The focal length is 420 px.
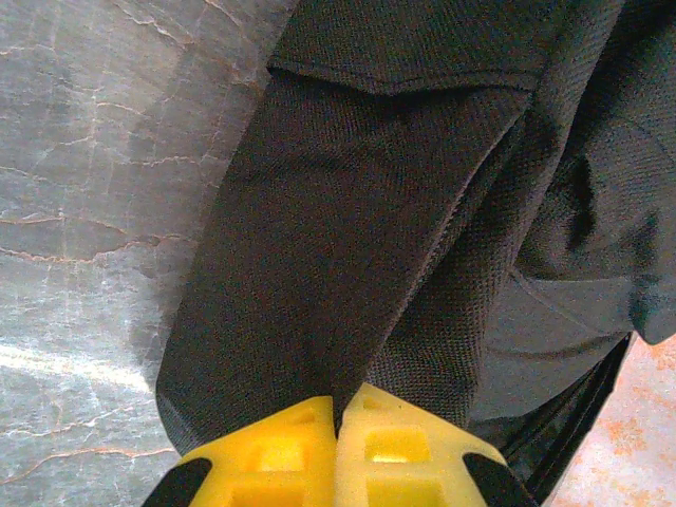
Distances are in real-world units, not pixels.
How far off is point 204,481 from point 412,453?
36 mm

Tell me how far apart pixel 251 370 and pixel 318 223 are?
0.051m

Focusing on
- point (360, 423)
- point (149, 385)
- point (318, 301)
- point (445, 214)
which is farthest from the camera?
point (149, 385)

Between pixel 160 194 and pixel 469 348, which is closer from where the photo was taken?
pixel 469 348

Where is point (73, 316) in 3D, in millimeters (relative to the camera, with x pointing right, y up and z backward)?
(-105, -25, -167)

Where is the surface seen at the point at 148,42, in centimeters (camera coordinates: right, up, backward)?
(-6.9, 7.9, -15.4)

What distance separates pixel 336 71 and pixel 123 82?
0.082m

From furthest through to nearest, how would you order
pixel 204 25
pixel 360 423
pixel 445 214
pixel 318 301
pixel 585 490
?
pixel 585 490 > pixel 204 25 > pixel 318 301 > pixel 445 214 > pixel 360 423

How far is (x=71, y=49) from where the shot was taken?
0.141 metres

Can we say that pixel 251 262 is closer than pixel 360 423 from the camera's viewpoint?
No

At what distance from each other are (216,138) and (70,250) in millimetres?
73

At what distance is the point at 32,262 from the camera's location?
6.03 inches

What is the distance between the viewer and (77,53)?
14.3 cm

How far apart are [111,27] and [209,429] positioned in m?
0.144

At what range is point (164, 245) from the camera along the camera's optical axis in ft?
0.589

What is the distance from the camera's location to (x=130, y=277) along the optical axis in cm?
17.5

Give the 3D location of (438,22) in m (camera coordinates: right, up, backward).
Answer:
(0.029, 0.064, -0.113)

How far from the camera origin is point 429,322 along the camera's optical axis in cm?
11.6

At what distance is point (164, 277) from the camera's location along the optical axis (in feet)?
0.602

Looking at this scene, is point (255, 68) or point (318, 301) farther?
point (255, 68)

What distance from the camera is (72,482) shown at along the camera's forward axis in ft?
0.615

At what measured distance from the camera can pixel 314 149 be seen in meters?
0.135

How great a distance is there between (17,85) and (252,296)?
0.105 metres
